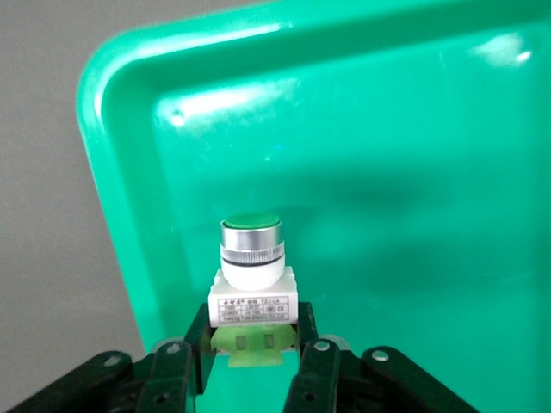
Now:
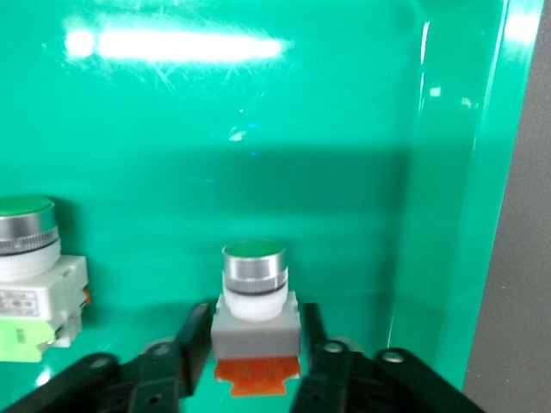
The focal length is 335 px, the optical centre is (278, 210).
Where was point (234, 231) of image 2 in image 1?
[415, 228]
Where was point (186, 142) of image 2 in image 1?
[374, 166]
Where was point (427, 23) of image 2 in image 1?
out of view
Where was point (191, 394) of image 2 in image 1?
on the gripper
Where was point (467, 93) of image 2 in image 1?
out of view
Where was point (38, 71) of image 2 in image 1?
[267, 135]
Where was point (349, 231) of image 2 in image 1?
[508, 213]
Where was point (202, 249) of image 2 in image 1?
[391, 247]
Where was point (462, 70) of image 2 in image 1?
out of view
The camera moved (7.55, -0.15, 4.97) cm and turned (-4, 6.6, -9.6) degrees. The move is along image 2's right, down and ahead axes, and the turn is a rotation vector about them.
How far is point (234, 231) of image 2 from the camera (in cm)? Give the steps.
In image 1: (415, 228)
Lens distortion: small
Without the rotation = (415, 228) rotated by (4, -6.6, 9.6) degrees = (369, 223)
Parallax in x = 369 - 234 = 135 px
Pixels from centre = 369 - 278 = 91 px
Depth = (focal length * move right - pixels from centre * move ahead) / parallax = (335 * 7.55 - 91 * 4.97) / 135 = (2529.25 - 452.27) / 135 = 2076.98 / 135 = 15.4 cm
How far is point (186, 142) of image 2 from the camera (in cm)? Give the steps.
In image 1: (374, 166)
Lens distortion: small
Without the rotation = (374, 166) rotated by (4, -6.6, 9.6) degrees = (342, 157)
Parallax in x = 342 - 186 = 156 px
Pixels from centre = 342 - 278 = 64 px
Depth = (focal length * move right - pixels from centre * move ahead) / parallax = (335 * 7.55 - 64 * 4.97) / 156 = (2529.25 - 318.08) / 156 = 2211.17 / 156 = 14.2 cm
